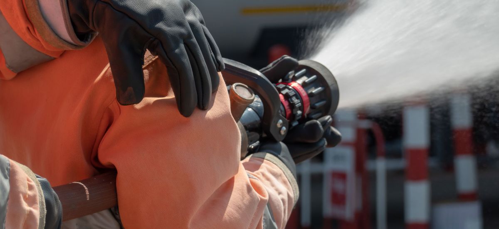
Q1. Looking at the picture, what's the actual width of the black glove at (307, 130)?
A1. About 12.6 centimeters, judging by the image.

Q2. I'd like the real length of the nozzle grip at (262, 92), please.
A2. I'd say 14.3 centimeters.

